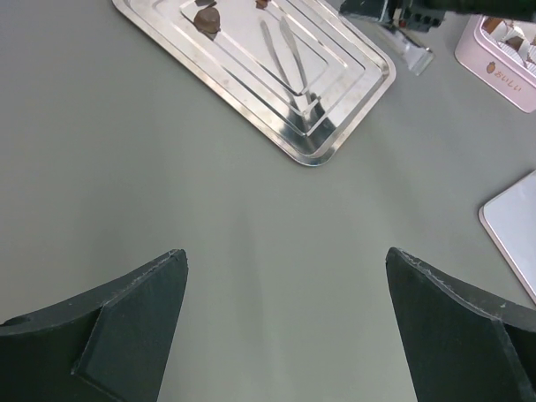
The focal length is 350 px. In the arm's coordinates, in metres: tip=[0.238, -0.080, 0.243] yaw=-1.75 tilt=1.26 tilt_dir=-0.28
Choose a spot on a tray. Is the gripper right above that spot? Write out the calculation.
Tray: at (290, 64)
Going straight down, the gripper lands at: (220, 309)
Error right in the picture ~ 0.070 m
Error up in the picture ~ 0.333 m
Picture right, in the arm's axes = (cos(yaw), sin(yaw)) = (cos(-1.75), sin(-1.75)) = (-0.178, -0.984)
Picture up, in the arm's axes = (-sin(yaw), cos(yaw)) = (0.984, -0.178)
Move = error right * picture right + error up * picture up = 0.070 * (-0.178, -0.984) + 0.333 * (0.984, -0.178) = (0.315, -0.128) m
New position = tip + move = (0.238, -0.080) + (0.315, -0.128) = (0.553, -0.208) m
Length of the move = sqrt(0.315**2 + (-0.128)**2) = 0.340 m
Lined up (within 0.02 m)? 0.340 >= 0.02, so no
